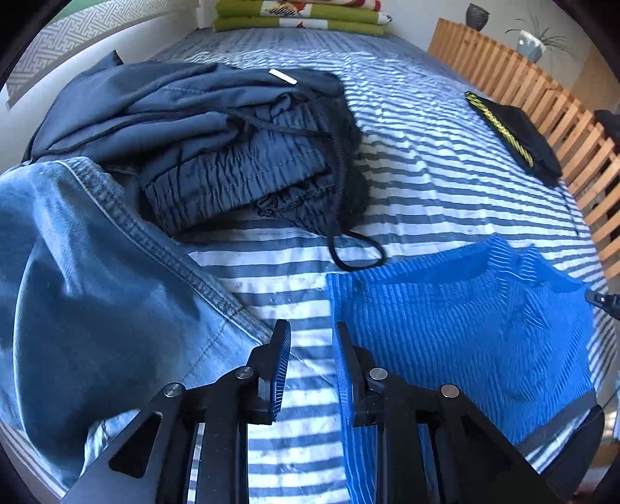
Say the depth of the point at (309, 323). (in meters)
0.164 meters.
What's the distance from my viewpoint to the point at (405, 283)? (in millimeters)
179 millimeters.
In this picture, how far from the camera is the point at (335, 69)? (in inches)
14.0 inches.
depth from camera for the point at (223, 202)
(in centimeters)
15.9 centimeters.
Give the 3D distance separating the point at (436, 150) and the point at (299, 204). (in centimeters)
22.9 centimeters.
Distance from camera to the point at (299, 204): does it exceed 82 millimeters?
Yes.
